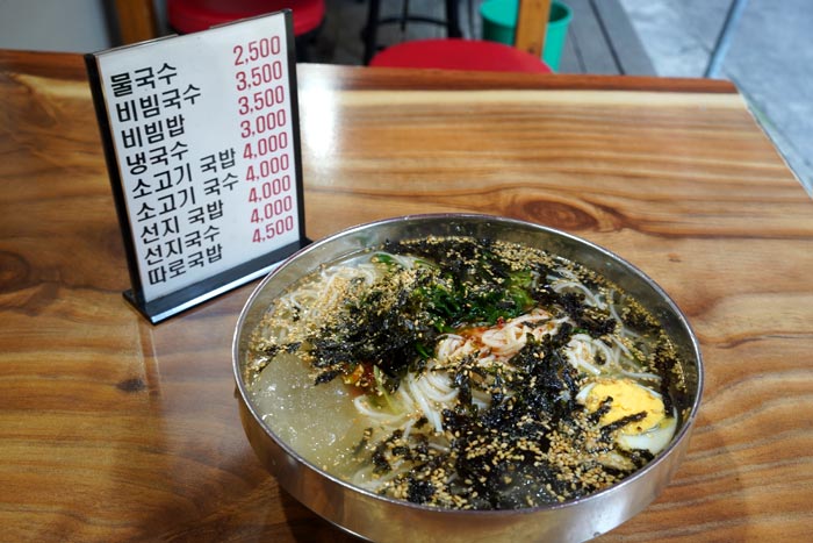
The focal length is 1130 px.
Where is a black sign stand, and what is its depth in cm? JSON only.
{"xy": [245, 208], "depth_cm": 65.1}
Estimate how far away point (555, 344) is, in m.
0.570
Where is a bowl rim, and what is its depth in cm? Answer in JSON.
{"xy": [441, 509], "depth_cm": 45.7}
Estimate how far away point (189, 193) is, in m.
0.620
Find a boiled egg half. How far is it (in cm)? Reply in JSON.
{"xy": [628, 406], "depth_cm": 54.3}
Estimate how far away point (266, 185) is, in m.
0.656
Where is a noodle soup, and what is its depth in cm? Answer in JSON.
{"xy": [467, 373], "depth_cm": 55.1}
